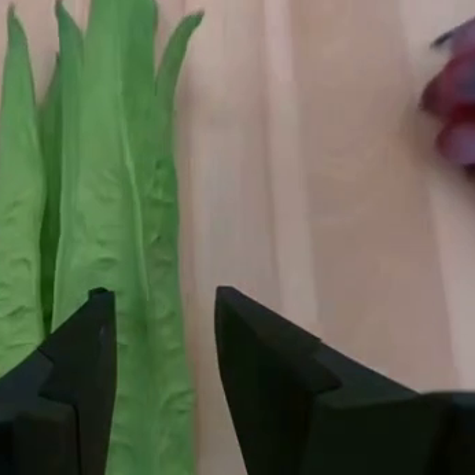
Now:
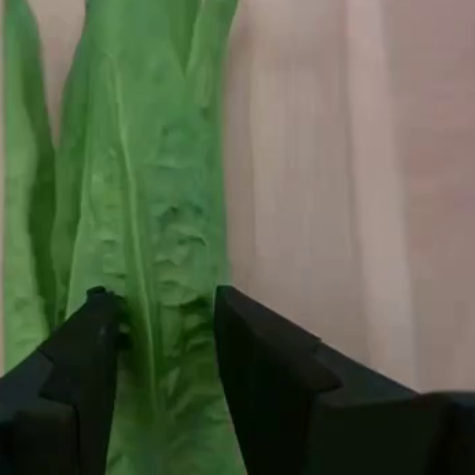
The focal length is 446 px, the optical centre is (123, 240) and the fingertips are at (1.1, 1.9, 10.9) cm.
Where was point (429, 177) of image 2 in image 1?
[329, 214]
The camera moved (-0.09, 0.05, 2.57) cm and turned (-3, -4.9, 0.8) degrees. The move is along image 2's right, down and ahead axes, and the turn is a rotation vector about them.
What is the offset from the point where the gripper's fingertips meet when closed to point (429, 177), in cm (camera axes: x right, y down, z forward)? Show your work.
In image 1: (329, 214)
Lens distortion: small
Without the rotation = (329, 214) rotated by (3, 4.9, -0.8) degrees = (378, 185)
Parallax in x = 378 - 429 = -51 px
Pixels from centre = 378 - 123 = 255 px
Depth = (focal length * move right - pixels from centre * move ahead) / parallax = (446 * (-0.09) - 255 * 2.57) / (-51) = (-40.14 - 655.35) / (-51) = -695.49 / (-51) = 13.6 cm
Right of the camera = (x - centre x) * depth / focal length = (429 - 123) * 13.6 / 446 = 9.3 cm
Down from the camera = (y - centre y) * depth / focal length = (177 - 240) * 13.6 / 446 = -1.9 cm
From the fingertips = (right, down, depth) - fingertips = (9.3, -1.9, 13.6) - (1.1, 1.9, 10.9) = (8.2, -3.8, 2.7) cm
Between the fingers? no
